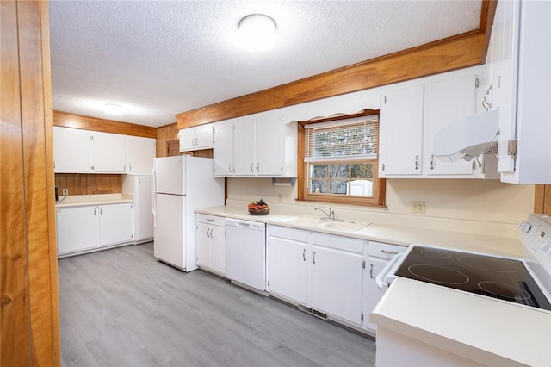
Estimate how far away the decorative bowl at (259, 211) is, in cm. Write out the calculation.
Edges: (248, 210), (269, 211)
Real size: about 26.4 cm
Apparent size = sqrt((269 - 248)^2 + (211 - 210)^2) = 21 px
Focal length: about 250 px
Distance = focal length * real size / apparent size = 250 * 26.4 / 21 = 314.3 cm
